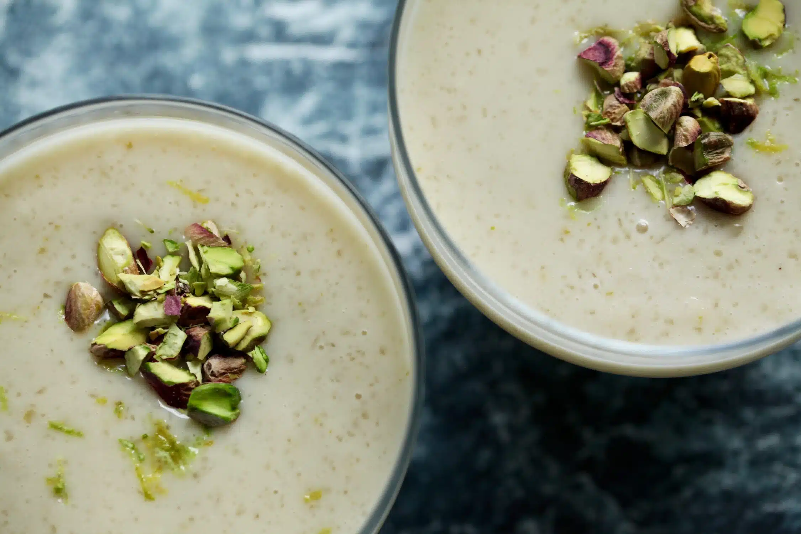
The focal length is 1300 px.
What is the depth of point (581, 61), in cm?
26.4
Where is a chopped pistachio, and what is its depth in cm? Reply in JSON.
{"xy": [114, 257], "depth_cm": 25.6}
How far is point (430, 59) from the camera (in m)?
0.265
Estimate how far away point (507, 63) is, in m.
0.263
